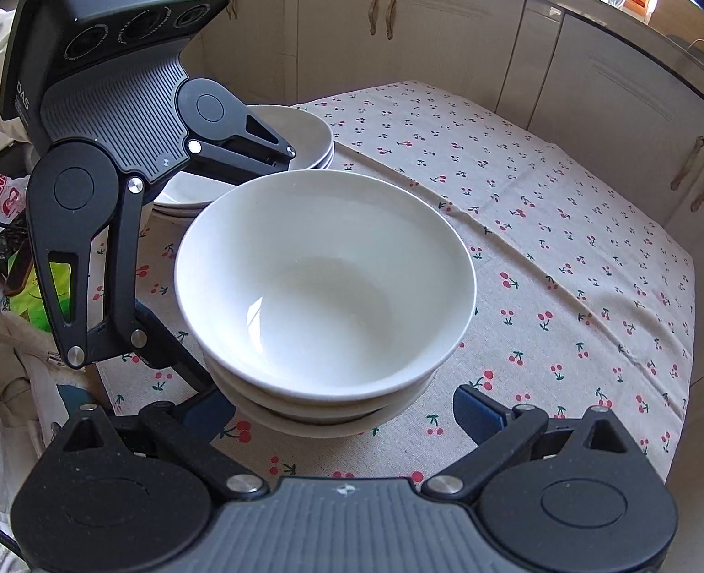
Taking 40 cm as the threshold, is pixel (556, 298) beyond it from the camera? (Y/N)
N
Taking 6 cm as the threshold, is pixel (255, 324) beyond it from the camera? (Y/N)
Y
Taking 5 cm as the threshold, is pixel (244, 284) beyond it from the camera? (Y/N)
Y
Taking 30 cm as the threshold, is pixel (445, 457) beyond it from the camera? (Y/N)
N
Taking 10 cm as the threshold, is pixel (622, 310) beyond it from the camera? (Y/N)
Y
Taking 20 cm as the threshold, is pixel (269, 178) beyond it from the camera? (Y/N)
N
